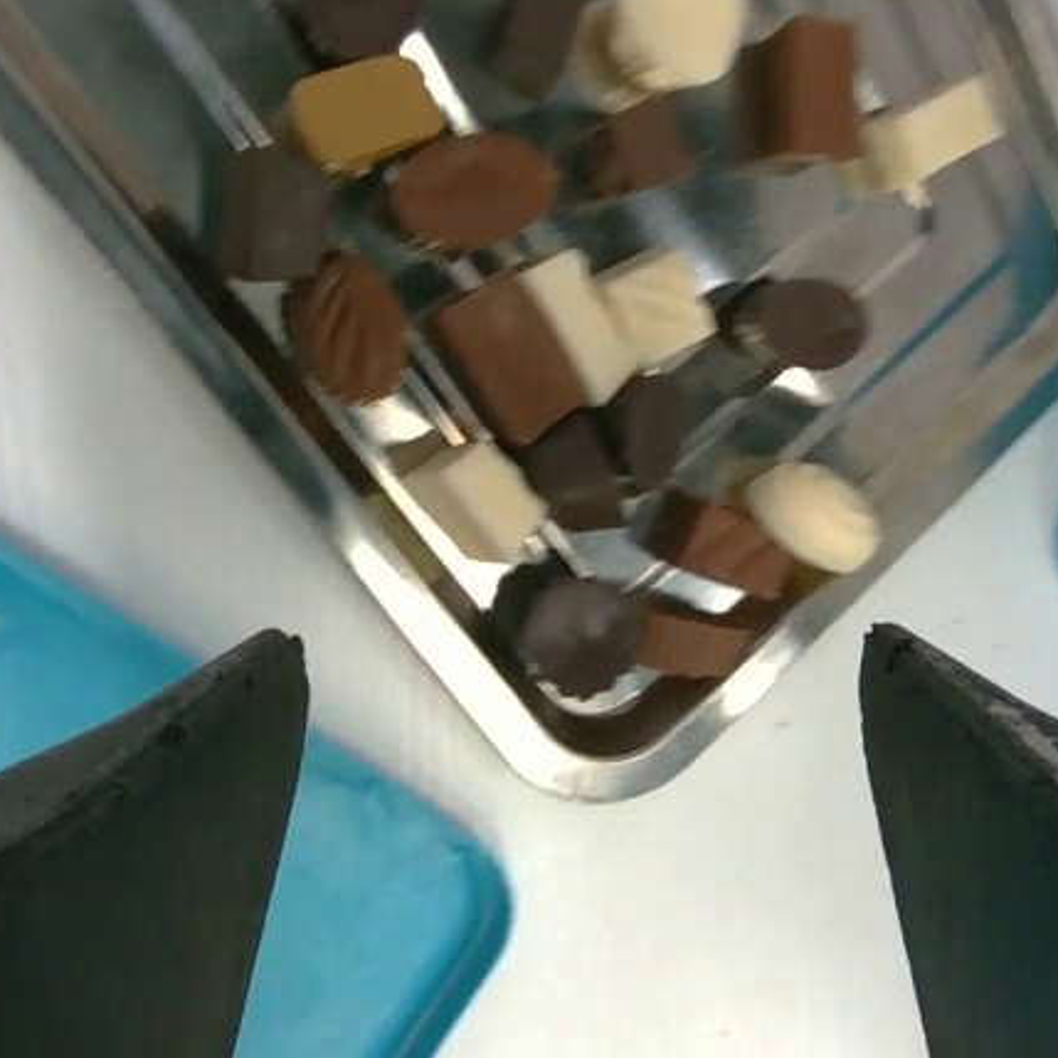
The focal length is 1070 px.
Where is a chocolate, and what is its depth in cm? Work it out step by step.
Location: (341, 309)
Endpoints: (307, 278), (393, 389)
Size in the image = sqrt((393 - 307)^2 + (389 - 278)^2) = 140 px
True size: about 3.0 cm
Distance = focal length * true size / size in the image = 1070 * 3.0 / 140 = 22.9 cm
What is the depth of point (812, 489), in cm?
28.4
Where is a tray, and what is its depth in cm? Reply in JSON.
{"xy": [102, 23], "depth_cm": 21.7}
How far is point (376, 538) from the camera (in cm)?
24.6
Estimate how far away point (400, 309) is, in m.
0.247
